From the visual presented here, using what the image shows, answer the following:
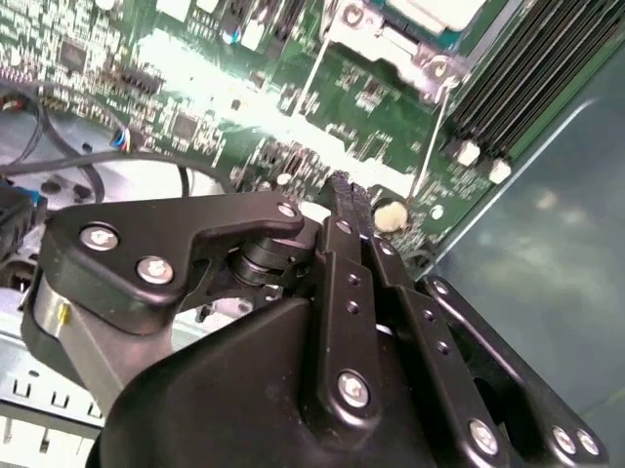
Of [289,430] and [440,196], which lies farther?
[440,196]

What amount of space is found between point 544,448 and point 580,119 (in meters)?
0.164

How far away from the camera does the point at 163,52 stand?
0.592 ft

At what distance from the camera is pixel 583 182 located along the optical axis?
0.555ft

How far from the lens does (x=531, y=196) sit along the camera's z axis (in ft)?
0.629

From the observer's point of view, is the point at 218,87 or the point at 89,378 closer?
the point at 89,378

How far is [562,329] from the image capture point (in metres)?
0.206

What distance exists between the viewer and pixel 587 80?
0.598 ft

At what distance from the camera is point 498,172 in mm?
192

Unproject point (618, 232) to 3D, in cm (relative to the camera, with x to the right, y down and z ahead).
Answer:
(13.4, 0.0, 16.7)

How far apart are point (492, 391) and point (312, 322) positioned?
0.053m

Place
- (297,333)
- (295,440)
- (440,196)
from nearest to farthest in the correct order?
(295,440), (297,333), (440,196)

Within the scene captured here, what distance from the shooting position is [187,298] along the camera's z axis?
0.307 ft

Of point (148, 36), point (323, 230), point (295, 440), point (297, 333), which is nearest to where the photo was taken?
point (295, 440)

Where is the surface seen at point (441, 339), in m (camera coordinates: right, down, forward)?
(0.029, 0.024, 0.086)

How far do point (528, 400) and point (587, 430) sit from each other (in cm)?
1.4

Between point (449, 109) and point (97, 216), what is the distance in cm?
17.2

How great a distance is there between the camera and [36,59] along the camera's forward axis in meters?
0.184

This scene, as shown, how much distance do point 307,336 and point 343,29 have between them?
0.477 feet

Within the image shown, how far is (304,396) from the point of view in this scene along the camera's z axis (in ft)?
0.208

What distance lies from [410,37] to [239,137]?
0.095 m

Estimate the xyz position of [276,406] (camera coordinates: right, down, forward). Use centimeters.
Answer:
(-0.5, 2.8, 6.2)
